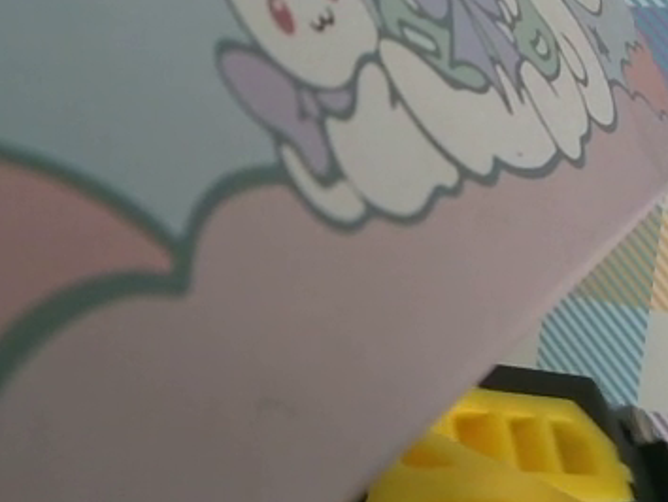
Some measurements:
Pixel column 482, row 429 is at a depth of 139 millimetres.
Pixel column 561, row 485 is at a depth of 140 millimetres.
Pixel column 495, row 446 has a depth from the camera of 139 millimetres.
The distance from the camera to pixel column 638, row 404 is 675 millimetres.
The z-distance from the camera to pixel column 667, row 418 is 666 millimetres.
